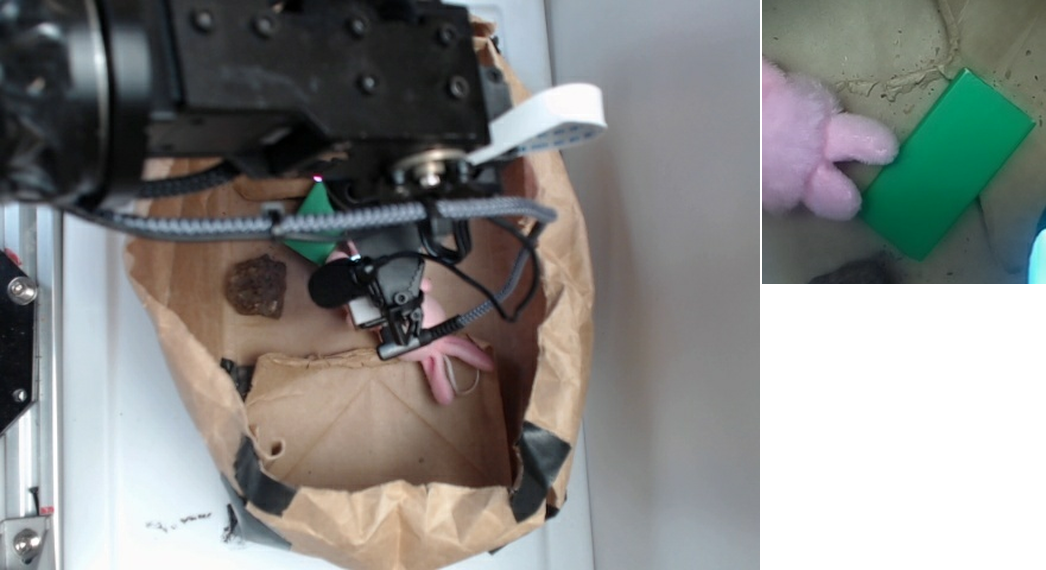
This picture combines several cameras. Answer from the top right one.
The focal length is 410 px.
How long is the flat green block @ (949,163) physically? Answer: Approximately 6.1 cm.
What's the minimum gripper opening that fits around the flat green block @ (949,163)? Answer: roughly 3.0 cm
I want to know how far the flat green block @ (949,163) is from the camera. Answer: That's 13.3 cm.
